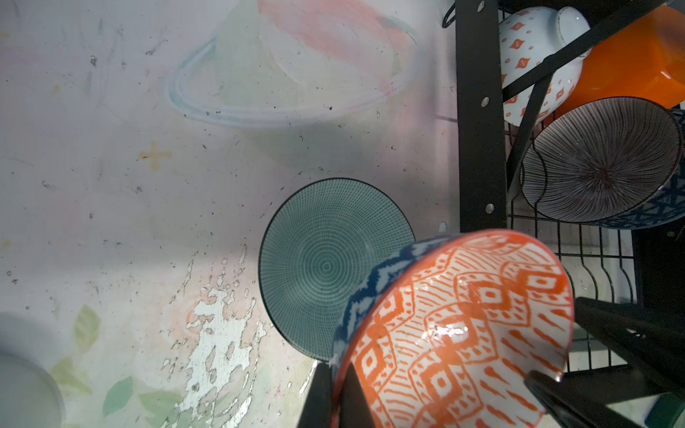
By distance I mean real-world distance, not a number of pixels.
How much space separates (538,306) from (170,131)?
0.28 metres

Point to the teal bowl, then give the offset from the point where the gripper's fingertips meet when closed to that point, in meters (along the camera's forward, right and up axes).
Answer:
(325, 266), offset (0.108, -0.006, 0.025)

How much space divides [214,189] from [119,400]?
168 mm

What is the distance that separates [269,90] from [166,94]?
8.8cm

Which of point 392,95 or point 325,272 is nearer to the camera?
point 325,272

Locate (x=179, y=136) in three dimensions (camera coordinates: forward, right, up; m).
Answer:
(0.211, -0.135, 0.080)

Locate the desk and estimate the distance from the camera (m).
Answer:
[129,166], 0.199 m

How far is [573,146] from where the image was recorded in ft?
0.90

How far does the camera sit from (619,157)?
0.25 m

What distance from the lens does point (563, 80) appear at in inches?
9.48

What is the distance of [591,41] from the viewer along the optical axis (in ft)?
0.52

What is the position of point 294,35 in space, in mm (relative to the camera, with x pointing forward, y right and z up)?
(247, -41, 191)

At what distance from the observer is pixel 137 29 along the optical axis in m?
0.21

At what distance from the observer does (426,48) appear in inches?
11.38

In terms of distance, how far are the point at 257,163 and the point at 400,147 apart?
0.15 meters

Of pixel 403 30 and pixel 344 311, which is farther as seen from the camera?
pixel 403 30

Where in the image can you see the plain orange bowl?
(630, 63)

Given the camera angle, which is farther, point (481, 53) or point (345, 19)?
point (345, 19)

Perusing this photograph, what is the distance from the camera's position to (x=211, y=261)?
20.8 centimetres

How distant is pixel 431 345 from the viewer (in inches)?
5.64
